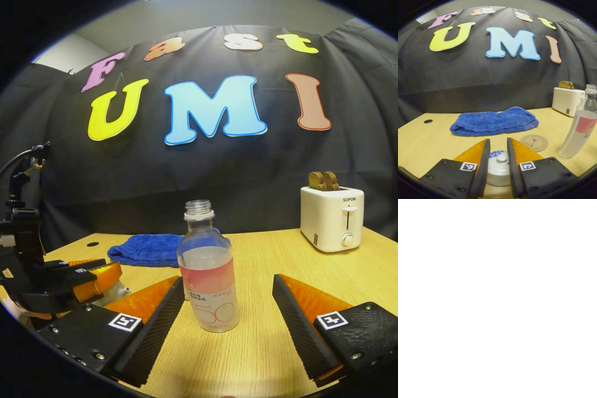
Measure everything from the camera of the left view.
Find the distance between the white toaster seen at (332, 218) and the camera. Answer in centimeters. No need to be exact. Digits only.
29
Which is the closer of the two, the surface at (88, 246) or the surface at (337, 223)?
surface at (337, 223)
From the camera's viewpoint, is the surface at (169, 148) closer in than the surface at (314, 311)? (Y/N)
N
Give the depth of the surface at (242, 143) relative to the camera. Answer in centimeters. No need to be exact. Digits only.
55
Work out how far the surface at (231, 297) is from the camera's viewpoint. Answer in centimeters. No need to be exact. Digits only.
16
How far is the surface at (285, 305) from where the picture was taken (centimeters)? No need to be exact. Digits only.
9
